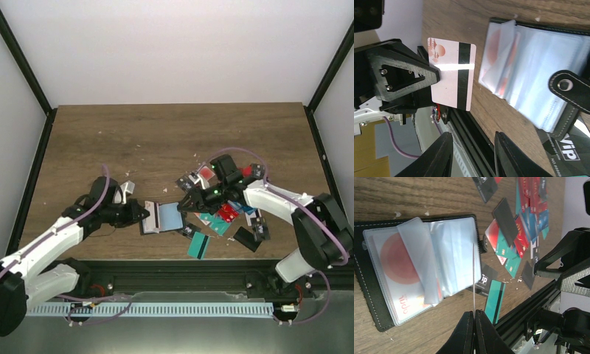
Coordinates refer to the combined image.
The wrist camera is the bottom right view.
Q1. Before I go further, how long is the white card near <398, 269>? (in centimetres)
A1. 9.3 centimetres.

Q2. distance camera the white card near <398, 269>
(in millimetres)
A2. 139 millimetres.

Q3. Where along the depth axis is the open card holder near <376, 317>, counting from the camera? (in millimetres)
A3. 138 millimetres.

